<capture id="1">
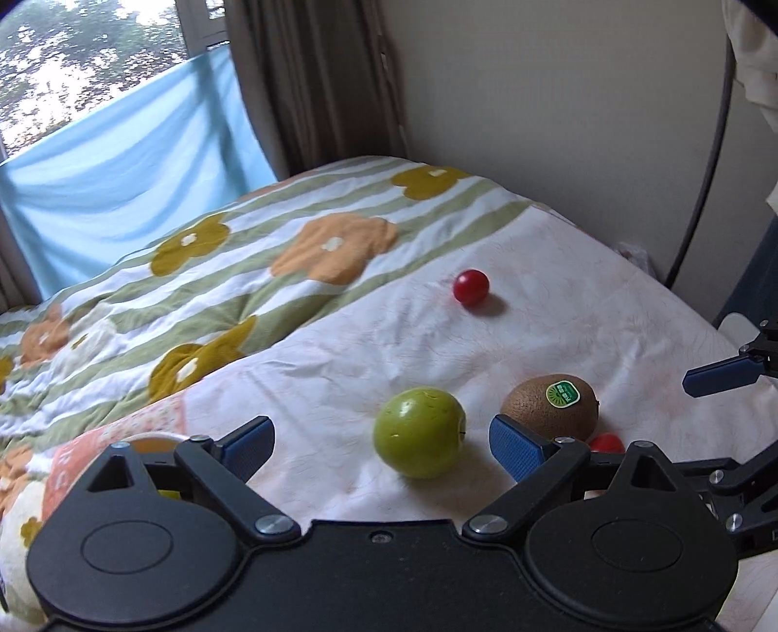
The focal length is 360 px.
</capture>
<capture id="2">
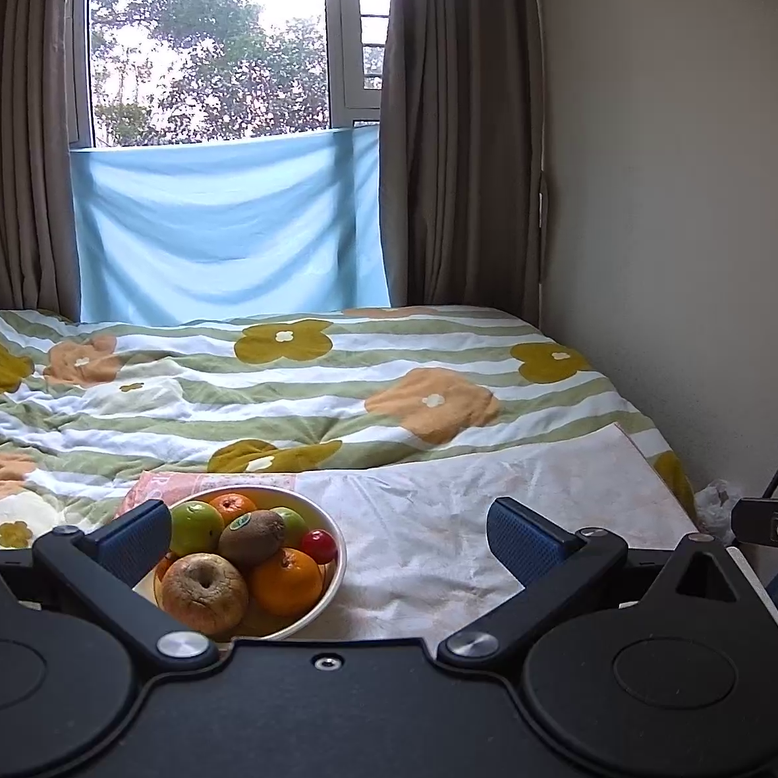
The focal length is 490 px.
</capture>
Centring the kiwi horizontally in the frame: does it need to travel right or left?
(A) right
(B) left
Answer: A
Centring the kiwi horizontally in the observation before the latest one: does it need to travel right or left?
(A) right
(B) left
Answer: B
